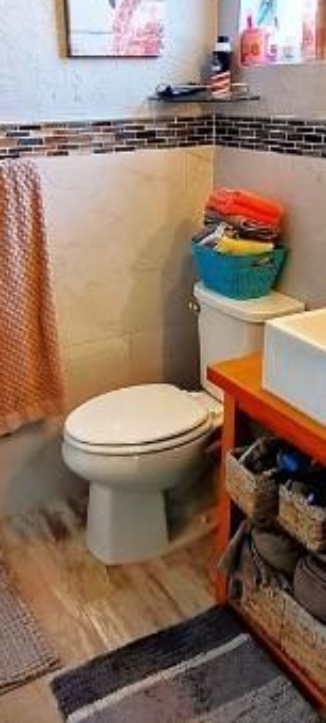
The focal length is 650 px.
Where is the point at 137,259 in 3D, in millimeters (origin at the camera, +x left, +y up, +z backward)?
(82, 319, -2062)

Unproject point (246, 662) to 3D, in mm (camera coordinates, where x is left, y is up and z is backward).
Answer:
(-203, -738, -1581)

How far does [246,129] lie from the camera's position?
194 cm

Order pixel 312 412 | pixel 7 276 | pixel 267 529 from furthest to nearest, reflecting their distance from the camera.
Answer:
pixel 7 276, pixel 267 529, pixel 312 412

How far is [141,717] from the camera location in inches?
56.7

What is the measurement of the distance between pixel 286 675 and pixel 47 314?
1.13 metres

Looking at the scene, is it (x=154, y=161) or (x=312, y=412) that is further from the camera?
(x=154, y=161)

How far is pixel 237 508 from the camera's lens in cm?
164

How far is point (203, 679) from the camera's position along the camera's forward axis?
1535 millimetres

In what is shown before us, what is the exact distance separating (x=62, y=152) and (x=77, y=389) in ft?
2.38

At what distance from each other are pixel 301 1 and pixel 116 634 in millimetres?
1773

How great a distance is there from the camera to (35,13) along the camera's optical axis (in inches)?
66.8

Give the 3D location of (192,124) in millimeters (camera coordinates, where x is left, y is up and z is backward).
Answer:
(-91, 727, -2034)

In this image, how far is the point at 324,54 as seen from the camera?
1660 millimetres

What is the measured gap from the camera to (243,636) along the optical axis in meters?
1.65

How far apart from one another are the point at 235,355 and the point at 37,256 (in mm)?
622

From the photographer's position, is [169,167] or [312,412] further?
[169,167]

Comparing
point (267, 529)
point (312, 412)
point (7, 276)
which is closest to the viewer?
point (312, 412)

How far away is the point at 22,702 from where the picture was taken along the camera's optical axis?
1.49 metres

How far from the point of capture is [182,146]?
6.67 feet

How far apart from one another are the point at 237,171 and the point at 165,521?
1084 millimetres

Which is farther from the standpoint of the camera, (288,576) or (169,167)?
(169,167)

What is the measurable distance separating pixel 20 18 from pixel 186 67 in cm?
52
